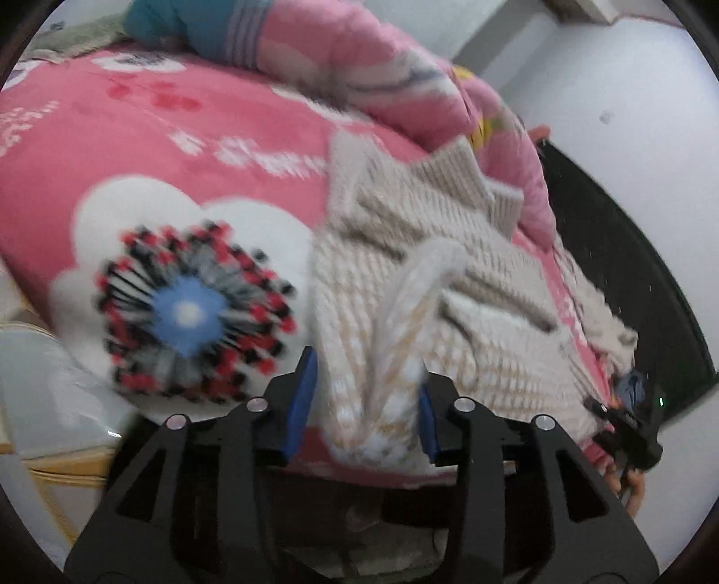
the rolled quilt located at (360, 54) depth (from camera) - 443 mm
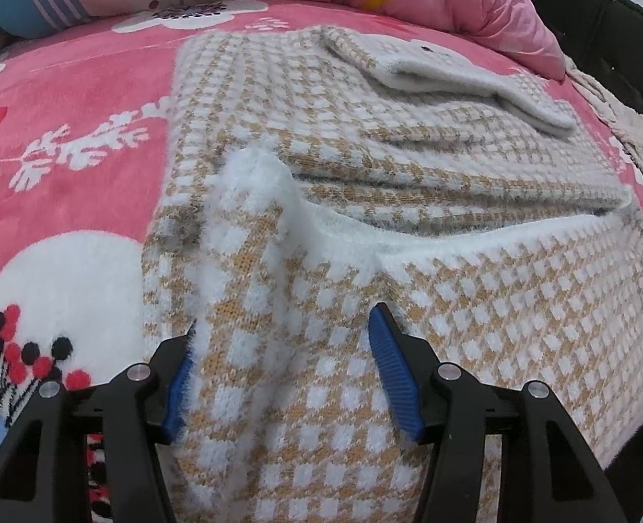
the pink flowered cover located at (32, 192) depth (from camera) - 126 mm
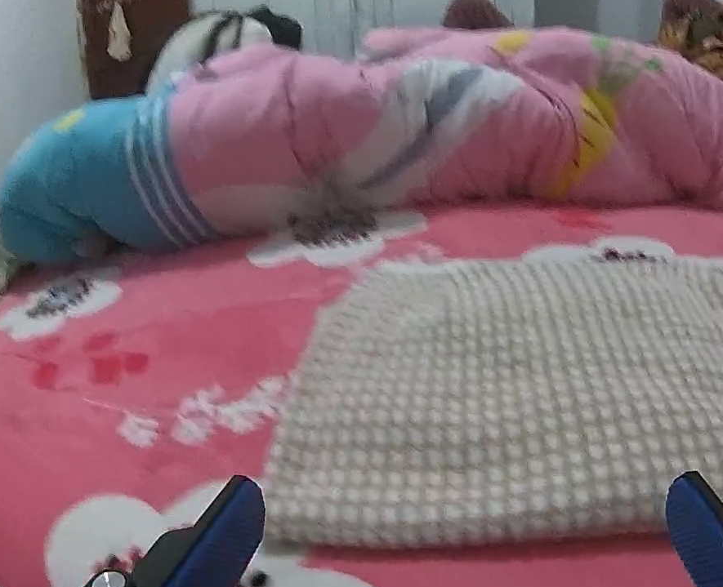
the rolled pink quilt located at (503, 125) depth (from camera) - 671 mm
